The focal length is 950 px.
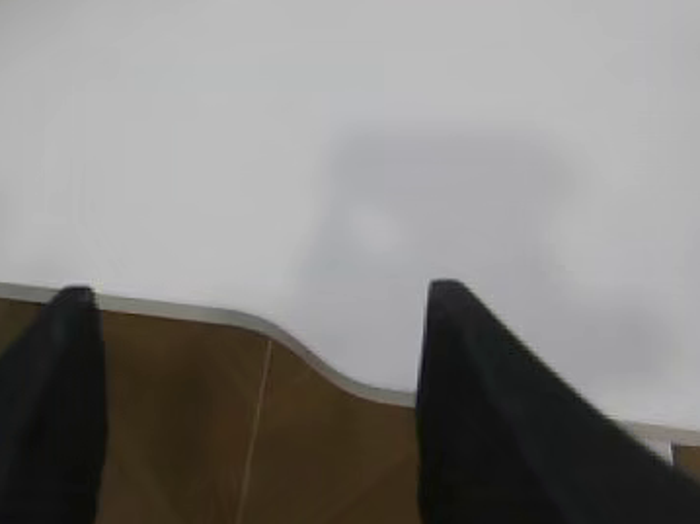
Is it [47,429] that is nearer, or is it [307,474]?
[47,429]

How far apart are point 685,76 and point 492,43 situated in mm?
87

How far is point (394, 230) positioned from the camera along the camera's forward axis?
409 mm

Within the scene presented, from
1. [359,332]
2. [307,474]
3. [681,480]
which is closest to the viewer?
[681,480]

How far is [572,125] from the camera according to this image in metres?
0.434

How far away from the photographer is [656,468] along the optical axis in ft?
0.277

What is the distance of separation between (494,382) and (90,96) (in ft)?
1.256

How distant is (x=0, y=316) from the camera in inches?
45.94

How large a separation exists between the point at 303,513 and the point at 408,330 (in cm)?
70.7

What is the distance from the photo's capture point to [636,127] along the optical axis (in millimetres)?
433

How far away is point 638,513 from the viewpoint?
3.03 inches

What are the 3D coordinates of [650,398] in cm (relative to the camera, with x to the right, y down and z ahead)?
(11.0, 4.9, 37.7)

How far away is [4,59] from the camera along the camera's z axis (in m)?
0.454

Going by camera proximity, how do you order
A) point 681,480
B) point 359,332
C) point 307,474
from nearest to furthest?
point 681,480 → point 359,332 → point 307,474

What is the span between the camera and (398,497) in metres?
1.061

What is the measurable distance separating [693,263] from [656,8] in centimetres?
13.8

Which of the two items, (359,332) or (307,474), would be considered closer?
(359,332)

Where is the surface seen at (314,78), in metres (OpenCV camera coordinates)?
(-0.016, -0.087, 0.447)

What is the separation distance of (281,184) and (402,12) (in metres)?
0.115

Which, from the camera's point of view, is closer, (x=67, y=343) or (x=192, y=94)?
(x=67, y=343)

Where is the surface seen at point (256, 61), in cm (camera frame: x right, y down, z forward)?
(-4.5, -9.7, 45.3)

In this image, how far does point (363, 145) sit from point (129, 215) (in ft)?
0.357

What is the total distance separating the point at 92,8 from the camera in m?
0.469
